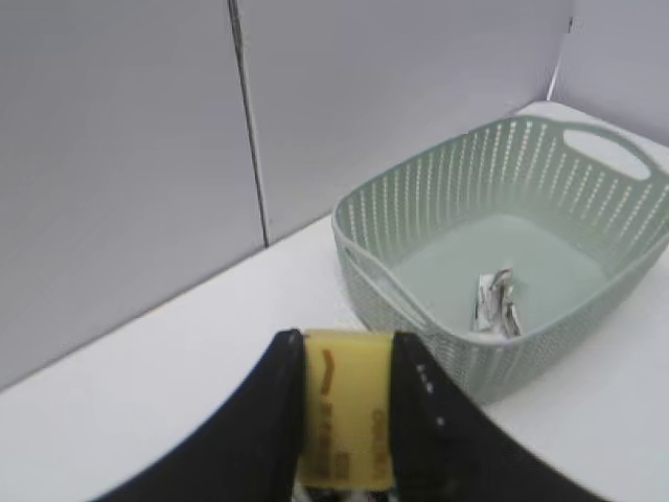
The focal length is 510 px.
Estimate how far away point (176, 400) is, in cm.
31.7
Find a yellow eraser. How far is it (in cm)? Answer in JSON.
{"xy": [345, 417], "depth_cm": 10.8}
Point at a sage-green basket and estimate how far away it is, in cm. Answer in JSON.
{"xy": [419, 225], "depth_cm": 39.4}
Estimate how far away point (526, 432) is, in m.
0.298
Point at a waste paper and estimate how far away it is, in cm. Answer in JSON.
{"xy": [496, 303], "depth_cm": 35.1}
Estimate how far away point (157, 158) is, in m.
0.312
